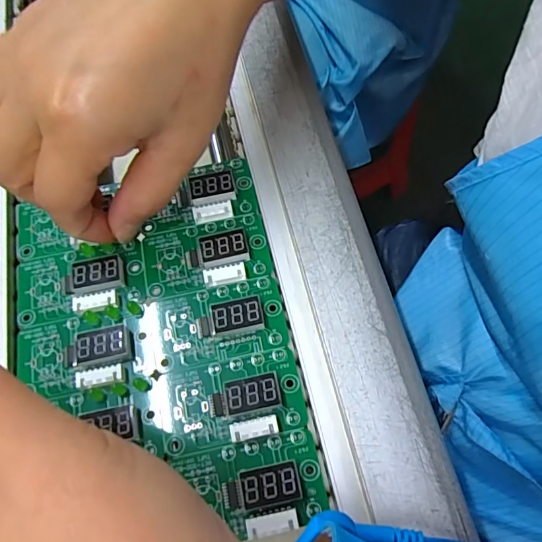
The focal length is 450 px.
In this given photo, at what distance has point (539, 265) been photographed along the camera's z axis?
0.644 feet

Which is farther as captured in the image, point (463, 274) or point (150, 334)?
point (463, 274)

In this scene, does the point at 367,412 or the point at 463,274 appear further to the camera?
the point at 463,274

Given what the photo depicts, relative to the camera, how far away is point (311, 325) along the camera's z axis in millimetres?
205

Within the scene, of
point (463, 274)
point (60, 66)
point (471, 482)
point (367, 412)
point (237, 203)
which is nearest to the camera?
point (60, 66)

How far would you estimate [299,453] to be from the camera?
0.187m

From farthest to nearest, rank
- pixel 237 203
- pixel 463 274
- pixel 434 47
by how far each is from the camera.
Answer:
pixel 434 47
pixel 463 274
pixel 237 203

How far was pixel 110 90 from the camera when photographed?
0.521 ft

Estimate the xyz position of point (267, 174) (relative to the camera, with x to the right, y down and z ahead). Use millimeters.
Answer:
(-2, -50, 239)

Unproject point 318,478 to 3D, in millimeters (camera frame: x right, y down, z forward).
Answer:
(20, 86, 183)

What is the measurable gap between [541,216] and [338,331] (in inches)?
3.91

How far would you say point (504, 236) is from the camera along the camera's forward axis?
0.692 feet

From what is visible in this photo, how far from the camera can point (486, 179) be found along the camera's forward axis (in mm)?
210

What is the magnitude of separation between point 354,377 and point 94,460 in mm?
117

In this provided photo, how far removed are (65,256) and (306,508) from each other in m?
0.167

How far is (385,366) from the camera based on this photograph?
7.45 inches

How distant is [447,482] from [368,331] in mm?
67

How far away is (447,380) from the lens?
0.315m

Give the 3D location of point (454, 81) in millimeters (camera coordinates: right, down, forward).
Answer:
(541, -556, 1346)

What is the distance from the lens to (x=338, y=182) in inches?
9.09

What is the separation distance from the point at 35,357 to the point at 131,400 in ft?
0.168

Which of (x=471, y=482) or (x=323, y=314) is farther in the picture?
(x=471, y=482)

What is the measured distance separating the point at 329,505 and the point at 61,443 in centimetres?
12.2
